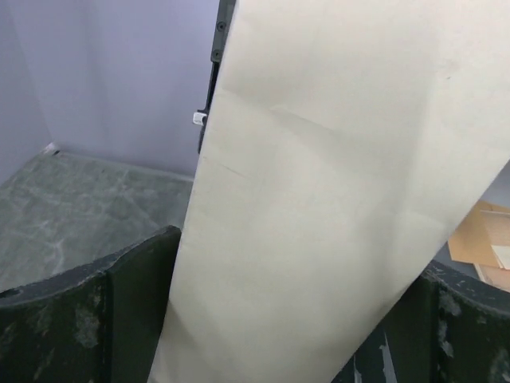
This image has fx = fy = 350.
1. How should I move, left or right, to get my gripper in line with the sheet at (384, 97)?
right
